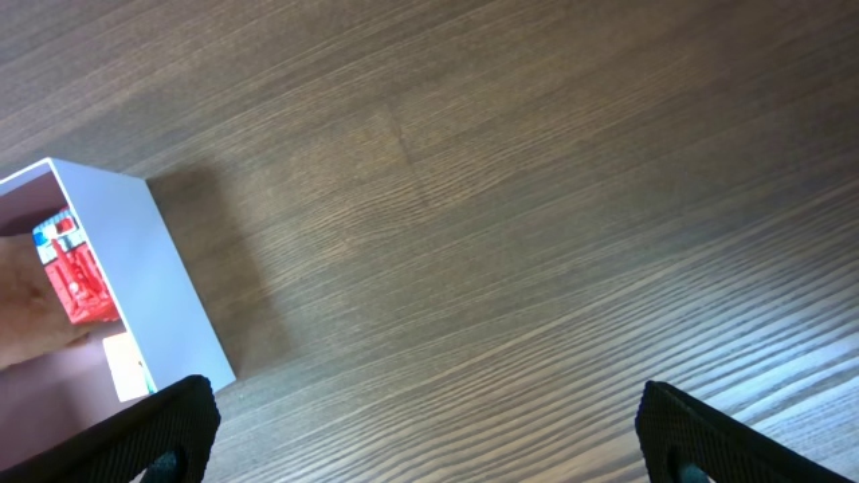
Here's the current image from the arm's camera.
Question: Suppose you drive the end effector forward by 30 cm. Would you still come up short of the plush? (Y/N)
Answer: N

Question: Looking at this frame, how far are the fingertips from the red toy fire truck? I need it in centimeters. Tell me briefly.
Answer: Approximately 31.9 cm.

Question: From the jaws, how far left or right is the plush? I need it in centimeters. Tell me briefly.
Answer: 28.1 cm left, approximately.

